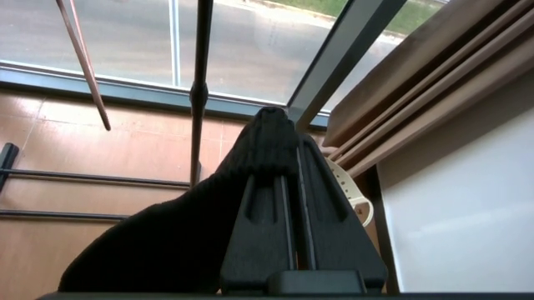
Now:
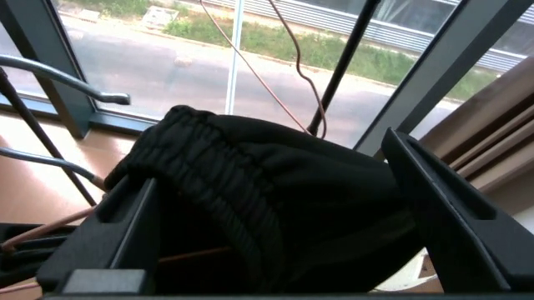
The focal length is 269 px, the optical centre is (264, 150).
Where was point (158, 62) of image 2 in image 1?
out of view
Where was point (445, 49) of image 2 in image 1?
out of view
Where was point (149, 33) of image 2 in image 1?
out of view
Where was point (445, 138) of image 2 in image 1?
[385, 80]
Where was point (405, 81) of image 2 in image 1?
[344, 13]
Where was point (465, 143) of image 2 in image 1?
[403, 85]
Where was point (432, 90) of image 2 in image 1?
[370, 25]
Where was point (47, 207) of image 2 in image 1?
out of view
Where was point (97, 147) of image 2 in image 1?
out of view
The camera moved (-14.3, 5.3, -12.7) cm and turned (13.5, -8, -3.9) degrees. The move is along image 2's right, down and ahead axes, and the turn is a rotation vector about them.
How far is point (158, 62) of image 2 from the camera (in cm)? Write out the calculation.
Match in image 1: out of view, so can't triangulate
Estimated depth ≈ 125.2 cm
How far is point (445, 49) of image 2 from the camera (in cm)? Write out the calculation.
Match in image 1: out of view, so can't triangulate
Estimated depth ≈ 89.3 cm
